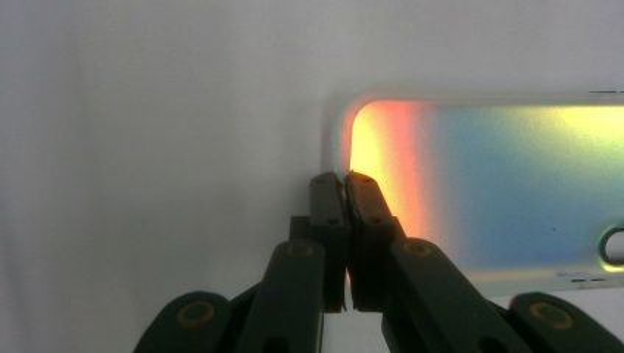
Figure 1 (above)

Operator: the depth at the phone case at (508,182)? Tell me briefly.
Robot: It's roughly 108 mm from the lens.
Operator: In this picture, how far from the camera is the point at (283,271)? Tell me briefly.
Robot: 62 mm or so.
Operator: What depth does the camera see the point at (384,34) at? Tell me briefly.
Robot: 112 mm, roughly.
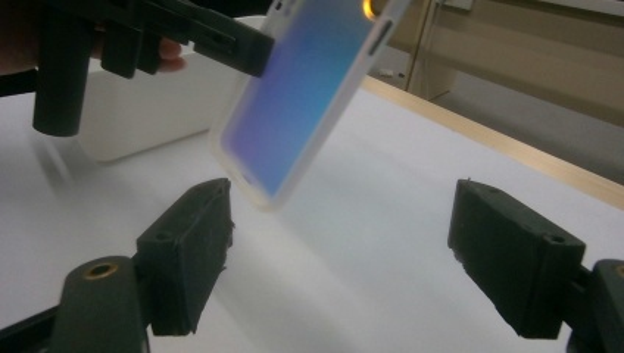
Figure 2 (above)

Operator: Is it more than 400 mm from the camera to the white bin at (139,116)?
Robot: nope
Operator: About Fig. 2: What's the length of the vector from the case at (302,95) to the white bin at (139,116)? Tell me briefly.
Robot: It's about 221 mm.
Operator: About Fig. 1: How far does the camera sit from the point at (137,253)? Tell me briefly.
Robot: It's about 111 mm away.
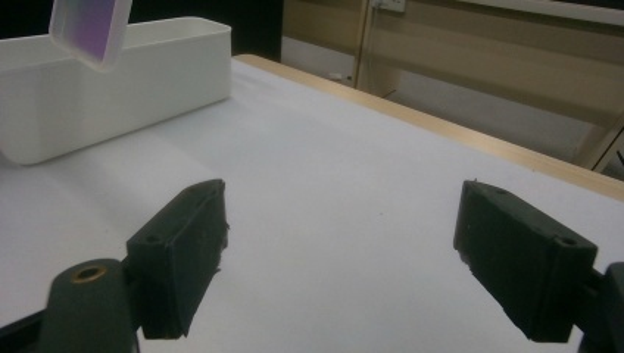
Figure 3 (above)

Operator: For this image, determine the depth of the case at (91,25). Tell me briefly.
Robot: Roughly 220 mm from the viewpoint.
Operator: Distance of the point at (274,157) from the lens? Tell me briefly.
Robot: About 347 mm from the camera.
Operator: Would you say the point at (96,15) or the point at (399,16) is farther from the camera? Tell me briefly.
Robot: That's the point at (399,16).
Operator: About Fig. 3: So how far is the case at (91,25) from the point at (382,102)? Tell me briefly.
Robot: I get 409 mm.
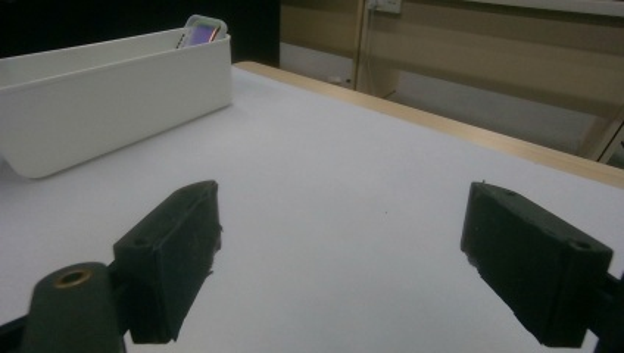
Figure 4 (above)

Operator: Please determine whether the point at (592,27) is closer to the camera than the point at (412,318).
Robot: nope
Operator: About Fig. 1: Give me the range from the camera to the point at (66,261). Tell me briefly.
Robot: Looks like 108 mm.
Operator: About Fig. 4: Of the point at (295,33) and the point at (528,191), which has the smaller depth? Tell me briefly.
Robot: The point at (528,191) is nearer the lens.
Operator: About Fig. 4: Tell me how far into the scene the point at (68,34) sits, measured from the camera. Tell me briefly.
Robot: That's 766 mm.
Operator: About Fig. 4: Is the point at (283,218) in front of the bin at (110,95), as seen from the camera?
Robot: yep
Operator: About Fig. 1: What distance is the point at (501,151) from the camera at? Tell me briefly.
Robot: 103 mm or so.
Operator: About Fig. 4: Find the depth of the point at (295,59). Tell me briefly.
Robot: Looks like 2095 mm.
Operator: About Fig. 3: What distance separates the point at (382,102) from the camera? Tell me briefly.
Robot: It's 528 mm away.
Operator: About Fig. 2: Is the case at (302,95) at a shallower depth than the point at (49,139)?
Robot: yep
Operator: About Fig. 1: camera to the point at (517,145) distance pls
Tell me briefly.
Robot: That's 104 mm.
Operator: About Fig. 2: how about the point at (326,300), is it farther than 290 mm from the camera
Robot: nope
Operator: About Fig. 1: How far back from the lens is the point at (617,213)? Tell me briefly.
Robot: About 124 mm.
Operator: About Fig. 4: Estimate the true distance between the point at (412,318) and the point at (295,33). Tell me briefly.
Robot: roughly 2023 mm
